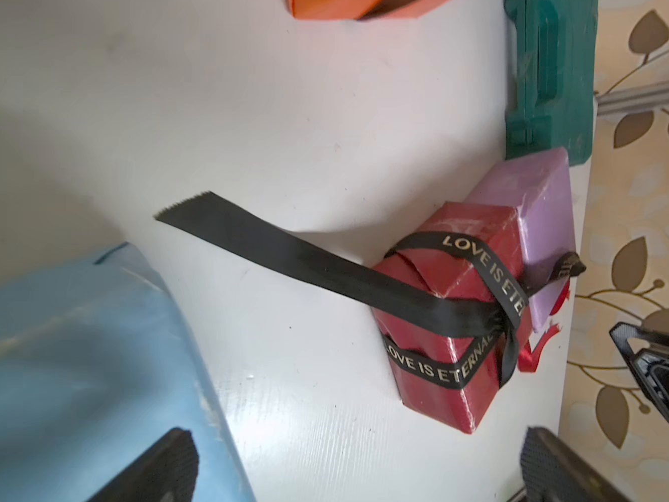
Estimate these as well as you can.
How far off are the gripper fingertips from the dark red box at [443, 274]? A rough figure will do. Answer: About 16 cm from the dark red box at [443, 274].
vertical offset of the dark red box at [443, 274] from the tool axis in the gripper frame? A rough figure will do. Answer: The up/down move of the end effector in its own frame that lines it up with the dark red box at [443, 274] is 3 cm down.
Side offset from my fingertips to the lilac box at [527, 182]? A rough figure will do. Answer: Maybe 17 cm right.
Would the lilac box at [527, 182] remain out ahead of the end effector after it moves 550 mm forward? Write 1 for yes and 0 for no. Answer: 0
